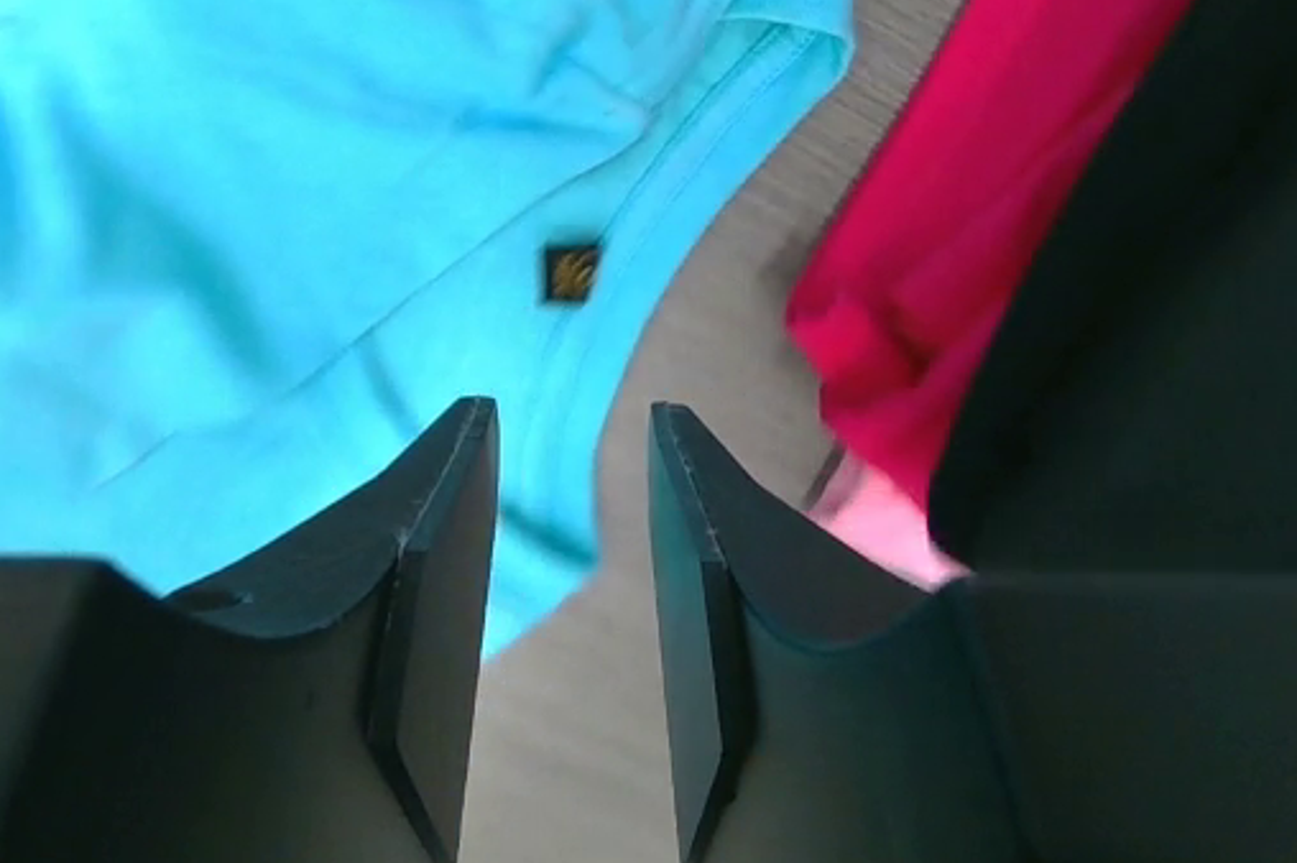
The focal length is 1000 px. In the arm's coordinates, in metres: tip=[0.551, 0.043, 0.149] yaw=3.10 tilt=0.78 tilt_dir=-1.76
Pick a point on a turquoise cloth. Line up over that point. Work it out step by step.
Turquoise cloth: at (215, 37)
Where the gripper would land: (511, 322)
Gap right in the picture ≈ -0.075 m
Gap up in the picture ≈ 0.075 m
Picture right, in the arm's axes = (cos(yaw), sin(yaw)) = (cos(3.10), sin(3.10)) = (-0.999, 0.042)
Picture up, in the arm's axes = (-sin(yaw), cos(yaw)) = (-0.042, -0.999)
Move = gap right × picture right + gap up × picture up = -0.075 × (-0.999, 0.042) + 0.075 × (-0.042, -0.999) = (0.072, -0.078) m
Goal = tip + move = (0.551, 0.043) + (0.072, -0.078) = (0.623, -0.035) m
Distance to move = √(0.072² + (-0.078)²) = 0.106 m
Lined up already (within 0.02 m)? 0.106 ≥ 0.02, so no
